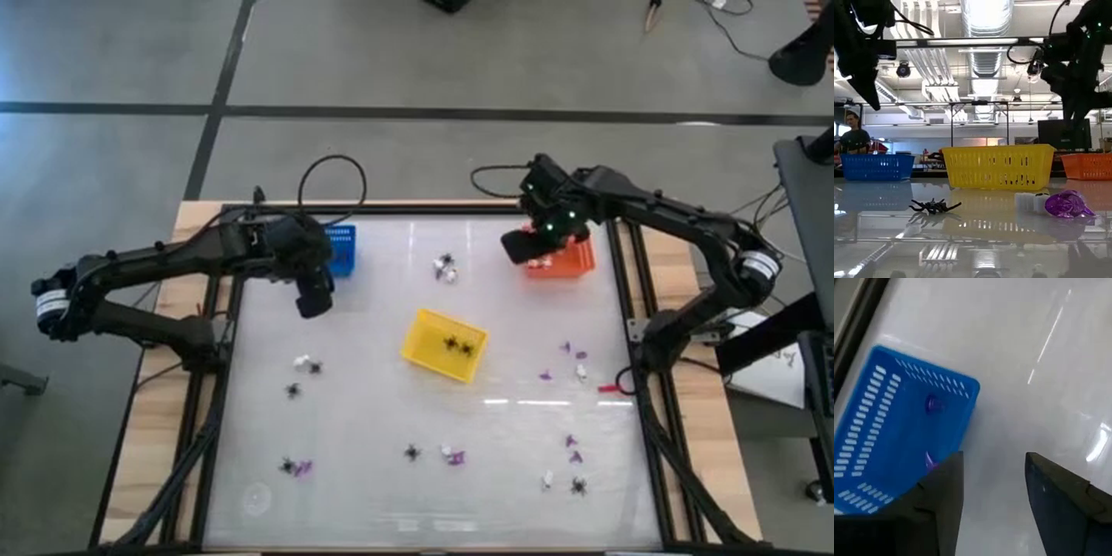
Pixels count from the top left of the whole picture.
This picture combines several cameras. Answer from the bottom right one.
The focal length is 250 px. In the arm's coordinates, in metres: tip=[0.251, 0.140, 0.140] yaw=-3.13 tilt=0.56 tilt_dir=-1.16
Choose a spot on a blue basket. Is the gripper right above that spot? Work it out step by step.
Blue basket: pixel (897, 441)
Spot straight below the gripper: (1017, 461)
Offset right in the picture ~ -0.130 m
Offset up in the picture ~ 0.021 m
Picture right, in the arm's axes = (cos(yaw), sin(yaw)) = (cos(-3.13), sin(-3.13)) = (-1.000, -0.012)
Picture up, in the arm's axes = (-sin(yaw), cos(yaw)) = (0.012, -1.000)
Move = offset right * picture right + offset up * picture up = -0.130 * (-1.000, -0.012) + 0.021 * (0.012, -1.000) = (0.130, -0.019) m
Target = tip + move = (0.251, 0.140) + (0.130, -0.019) = (0.381, 0.121) m
Length of the move = sqrt(0.130**2 + (-0.019)**2) = 0.131 m
Lined up (within 0.02 m)? 0.131 >= 0.02, so no
